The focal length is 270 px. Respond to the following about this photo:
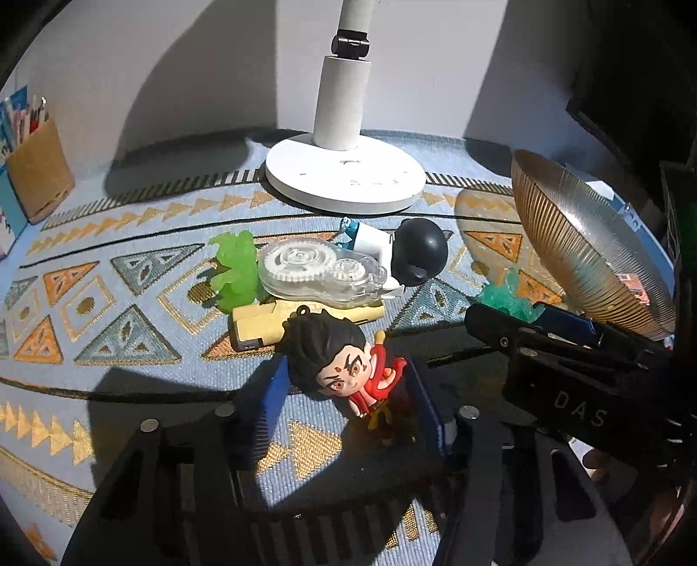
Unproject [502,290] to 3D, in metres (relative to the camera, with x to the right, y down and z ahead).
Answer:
(0.106, 0.000, 0.159)

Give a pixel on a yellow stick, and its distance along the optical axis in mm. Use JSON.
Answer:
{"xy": [262, 326], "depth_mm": 124}

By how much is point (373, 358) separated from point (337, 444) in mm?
43

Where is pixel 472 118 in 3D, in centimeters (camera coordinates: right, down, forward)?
(18.7, -25.4, 30.3)

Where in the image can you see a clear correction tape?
(318, 274)

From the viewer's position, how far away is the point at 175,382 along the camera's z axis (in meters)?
0.11

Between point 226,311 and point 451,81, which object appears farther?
point 451,81

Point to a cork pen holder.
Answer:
(38, 178)

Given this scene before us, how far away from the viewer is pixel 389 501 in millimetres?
90

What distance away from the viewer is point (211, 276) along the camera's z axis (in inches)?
6.00

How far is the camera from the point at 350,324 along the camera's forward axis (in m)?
0.12

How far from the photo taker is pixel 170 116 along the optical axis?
222 mm

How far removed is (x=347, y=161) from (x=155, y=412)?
0.804 feet

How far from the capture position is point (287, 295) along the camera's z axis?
0.13m

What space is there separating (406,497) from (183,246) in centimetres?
20.3

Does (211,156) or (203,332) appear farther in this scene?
(211,156)

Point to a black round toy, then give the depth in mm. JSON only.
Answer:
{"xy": [418, 252], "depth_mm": 151}

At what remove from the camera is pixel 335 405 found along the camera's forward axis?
11.7 cm

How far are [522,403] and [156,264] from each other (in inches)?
8.60

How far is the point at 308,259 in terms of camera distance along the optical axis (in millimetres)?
143
